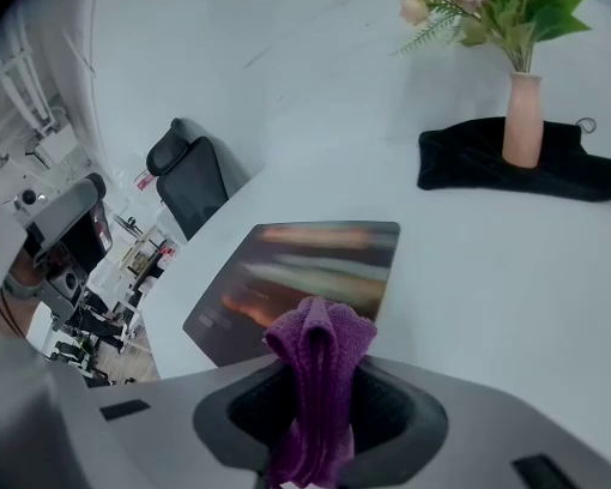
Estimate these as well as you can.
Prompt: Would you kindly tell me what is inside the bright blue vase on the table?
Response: The vase is actually a pinkish-tan colour, and it holds flowers and green leaves.

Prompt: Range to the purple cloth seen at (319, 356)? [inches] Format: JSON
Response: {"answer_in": 2.9}

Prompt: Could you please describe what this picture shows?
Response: A gripper holds a folded purple cloth over a white table with a dark picture-printed mat, a black fabric item and a vase of flowers, with office chairs and clutter in the background.

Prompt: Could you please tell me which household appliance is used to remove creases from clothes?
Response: An iron

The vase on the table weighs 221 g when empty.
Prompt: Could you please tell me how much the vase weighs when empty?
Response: 221 g

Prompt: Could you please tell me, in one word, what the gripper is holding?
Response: Cloth

